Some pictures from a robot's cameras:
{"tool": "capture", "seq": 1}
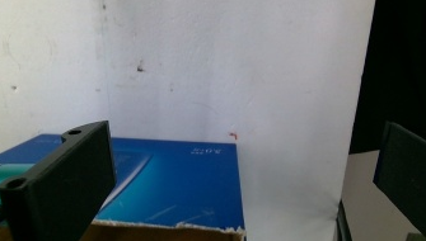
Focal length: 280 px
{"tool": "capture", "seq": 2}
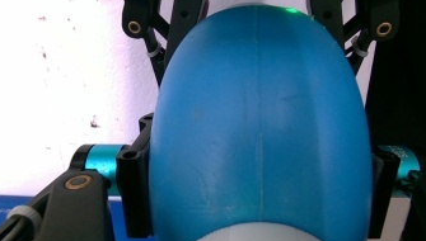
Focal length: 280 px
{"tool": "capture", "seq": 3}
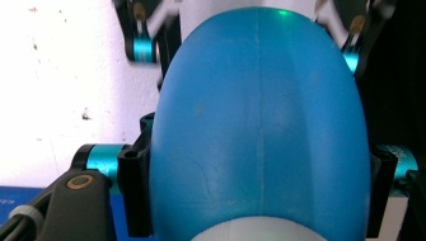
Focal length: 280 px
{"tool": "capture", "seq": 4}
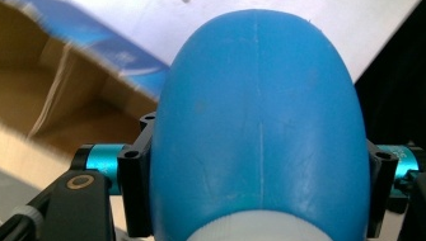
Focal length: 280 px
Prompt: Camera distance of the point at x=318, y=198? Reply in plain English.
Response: It's 6.3 centimeters away.

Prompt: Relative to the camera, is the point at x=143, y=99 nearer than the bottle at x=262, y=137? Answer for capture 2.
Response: no

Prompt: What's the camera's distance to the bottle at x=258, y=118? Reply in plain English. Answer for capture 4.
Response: It's 6.8 centimeters away.

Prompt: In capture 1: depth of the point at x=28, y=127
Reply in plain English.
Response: Somewhere near 34.9 centimeters.

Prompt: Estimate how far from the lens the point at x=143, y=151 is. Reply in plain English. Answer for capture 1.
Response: Estimated at 30.7 centimeters.

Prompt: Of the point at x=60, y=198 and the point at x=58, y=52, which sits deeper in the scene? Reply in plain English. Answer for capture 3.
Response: The farther one is the point at x=58, y=52.

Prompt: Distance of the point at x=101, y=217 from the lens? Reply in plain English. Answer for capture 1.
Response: Roughly 19.3 centimeters from the viewpoint.

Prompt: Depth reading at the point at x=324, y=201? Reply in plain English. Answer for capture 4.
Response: The point at x=324, y=201 sits about 6.4 centimeters away.

